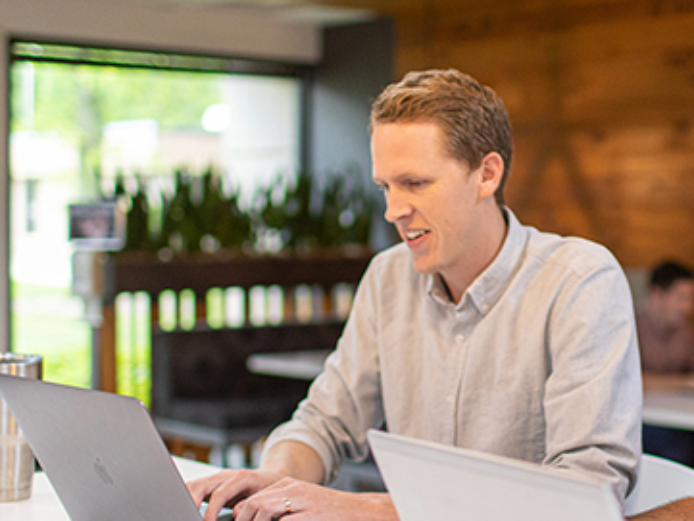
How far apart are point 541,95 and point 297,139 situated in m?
1.76

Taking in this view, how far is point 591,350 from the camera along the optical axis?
6.23 ft

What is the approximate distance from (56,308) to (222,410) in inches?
74.4

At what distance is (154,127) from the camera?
7283 mm

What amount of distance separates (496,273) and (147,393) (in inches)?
182

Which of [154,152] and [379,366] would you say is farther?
[154,152]

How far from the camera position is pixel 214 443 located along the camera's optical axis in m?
5.37

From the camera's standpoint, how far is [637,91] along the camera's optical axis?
6.06 metres

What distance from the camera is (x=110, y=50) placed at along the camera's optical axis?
7007 millimetres

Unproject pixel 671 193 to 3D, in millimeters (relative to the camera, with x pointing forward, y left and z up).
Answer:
(5870, -1533, 317)

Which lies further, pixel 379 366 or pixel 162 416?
pixel 162 416

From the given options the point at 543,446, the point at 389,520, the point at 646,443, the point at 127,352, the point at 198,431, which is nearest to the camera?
the point at 389,520

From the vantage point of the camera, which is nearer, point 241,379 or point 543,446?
point 543,446

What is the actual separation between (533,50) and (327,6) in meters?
1.15

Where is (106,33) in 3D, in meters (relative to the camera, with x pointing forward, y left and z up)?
(6.88, 1.27, 1.21)

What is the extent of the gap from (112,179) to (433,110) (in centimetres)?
514

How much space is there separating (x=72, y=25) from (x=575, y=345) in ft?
17.5

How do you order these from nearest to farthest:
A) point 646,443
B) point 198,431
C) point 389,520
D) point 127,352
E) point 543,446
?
point 389,520
point 543,446
point 646,443
point 198,431
point 127,352

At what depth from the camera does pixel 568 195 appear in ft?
21.1

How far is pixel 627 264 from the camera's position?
612cm

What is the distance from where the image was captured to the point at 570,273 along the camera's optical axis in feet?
6.58

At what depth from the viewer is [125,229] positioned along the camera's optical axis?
6258mm

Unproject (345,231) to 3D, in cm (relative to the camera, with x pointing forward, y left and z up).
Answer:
(687, 1, 16)
